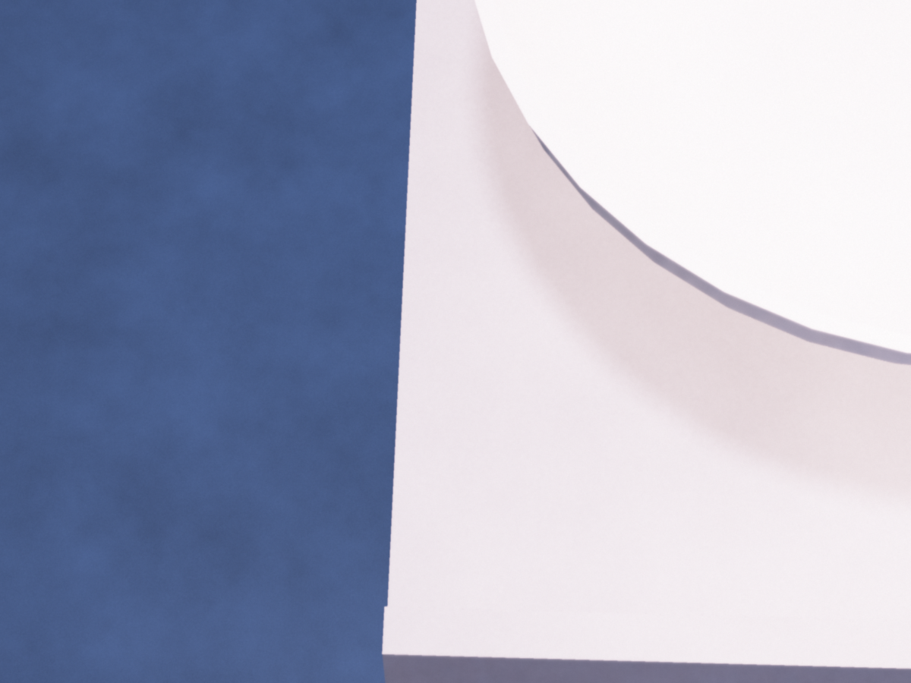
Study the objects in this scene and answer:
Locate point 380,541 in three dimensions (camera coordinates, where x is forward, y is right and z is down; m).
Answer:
(0.949, -0.036, 0.097)

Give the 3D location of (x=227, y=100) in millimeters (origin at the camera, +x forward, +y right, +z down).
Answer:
(1072, -125, -132)

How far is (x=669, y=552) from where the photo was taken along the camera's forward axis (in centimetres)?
33.9

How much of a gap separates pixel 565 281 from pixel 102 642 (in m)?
0.610

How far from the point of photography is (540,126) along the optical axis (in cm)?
32.3

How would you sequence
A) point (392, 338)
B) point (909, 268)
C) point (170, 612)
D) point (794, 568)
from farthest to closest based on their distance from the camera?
point (392, 338)
point (170, 612)
point (909, 268)
point (794, 568)

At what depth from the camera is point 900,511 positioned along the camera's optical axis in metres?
0.343

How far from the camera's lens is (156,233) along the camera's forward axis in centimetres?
103.2

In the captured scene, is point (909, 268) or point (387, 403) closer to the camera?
point (909, 268)

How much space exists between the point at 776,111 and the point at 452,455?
95mm

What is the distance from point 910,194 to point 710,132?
0.039m

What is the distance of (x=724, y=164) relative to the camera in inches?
14.63

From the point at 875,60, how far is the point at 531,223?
0.077 metres

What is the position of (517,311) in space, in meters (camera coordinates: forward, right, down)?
(0.362, 0.011, -0.006)

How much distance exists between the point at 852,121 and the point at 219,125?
72.1 cm

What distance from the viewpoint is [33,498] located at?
960 millimetres

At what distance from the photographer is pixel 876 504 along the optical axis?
0.344 m

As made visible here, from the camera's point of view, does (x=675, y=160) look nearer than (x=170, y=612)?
Yes

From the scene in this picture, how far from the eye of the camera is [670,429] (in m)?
0.350

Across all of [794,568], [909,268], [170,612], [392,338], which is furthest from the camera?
[392,338]

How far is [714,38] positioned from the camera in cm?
38.6

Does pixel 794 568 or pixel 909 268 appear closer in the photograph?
pixel 794 568

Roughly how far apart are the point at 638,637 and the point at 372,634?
0.606 meters
